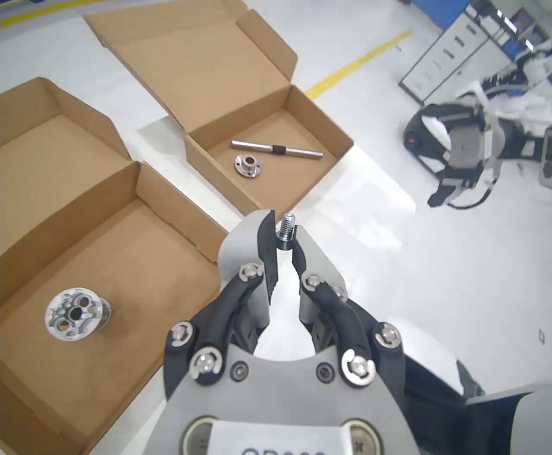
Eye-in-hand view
### If I'm looking through this camera, how far away is the slim shaft at 276,150 in centimeters?
Around 46.8 centimeters

### Determine whether the spot at pixel 452,179 is located at a distance greater than 56 centimeters from the camera. Write 1 for yes and 0 for no.
0

### Estimate depth: the small bolt at 285,225. In centimeters, please.
Around 12.8 centimeters

### checking depth order, the flange at 246,164 or the drilled hub at 77,315 nearer the camera?
The drilled hub

### At what distance from the camera does the spot at pixel 196,132 appear in centimeters?
Around 36.1 centimeters

### What is the distance between the camera and the spot at pixel 177,201 in centimeters?
Around 30.8 centimeters

### how far away is the spot at pixel 99,83 from the camera in this shot
In centimeters, please.
Around 94.6 centimeters

### Could you estimate how far the spot at pixel 95,382 is from the camera in centimeters?
Around 24.8 centimeters

